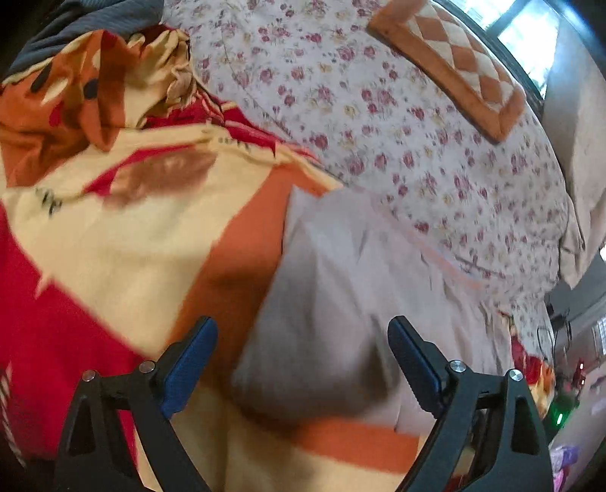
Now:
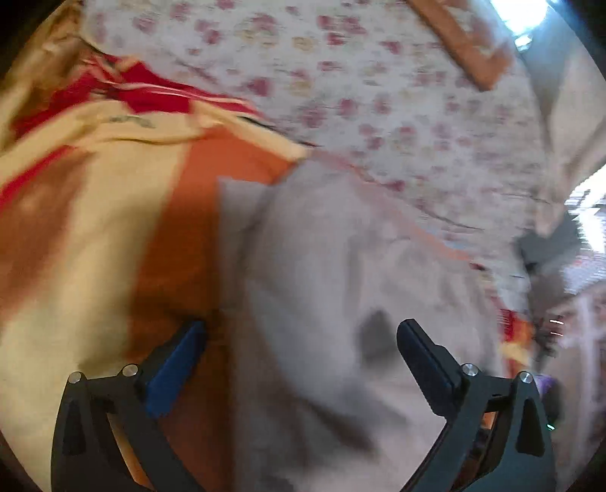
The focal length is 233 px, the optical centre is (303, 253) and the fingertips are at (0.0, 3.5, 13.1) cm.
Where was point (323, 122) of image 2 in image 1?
[363, 171]
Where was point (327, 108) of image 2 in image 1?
[366, 160]
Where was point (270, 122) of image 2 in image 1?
[325, 167]
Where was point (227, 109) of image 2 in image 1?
[296, 153]
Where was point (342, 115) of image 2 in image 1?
[377, 167]
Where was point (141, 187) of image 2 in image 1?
[244, 182]
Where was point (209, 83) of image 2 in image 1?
[285, 134]
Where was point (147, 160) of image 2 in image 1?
[248, 168]
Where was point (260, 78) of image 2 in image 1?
[320, 134]
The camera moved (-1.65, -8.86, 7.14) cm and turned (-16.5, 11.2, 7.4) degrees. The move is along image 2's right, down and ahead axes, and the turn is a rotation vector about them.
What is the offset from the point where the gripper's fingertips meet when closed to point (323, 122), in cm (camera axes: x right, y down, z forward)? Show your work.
Same point in image 1: (363, 171)
Lens distortion: too large to triangulate
Estimated depth ≈ 26.4 cm
Right of the camera ≈ 2.6 cm
Down from the camera ≈ -16.8 cm
Offset = (right, down, depth) - fingertips = (2.6, -16.8, 26.4) - (0.0, 3.5, 13.1) = (2.6, -20.3, 13.3) cm
Between the fingers? no
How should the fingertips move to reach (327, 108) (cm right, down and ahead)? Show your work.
Same point in image 1: (366, 160)
Lens distortion: too large to triangulate
Estimated depth ≈ 25.3 cm
Right of the camera ≈ 3.1 cm
Down from the camera ≈ -18.5 cm
Offset = (right, down, depth) - fingertips = (3.1, -18.5, 25.3) - (0.0, 3.5, 13.1) = (3.1, -22.0, 12.2) cm
Between the fingers? no
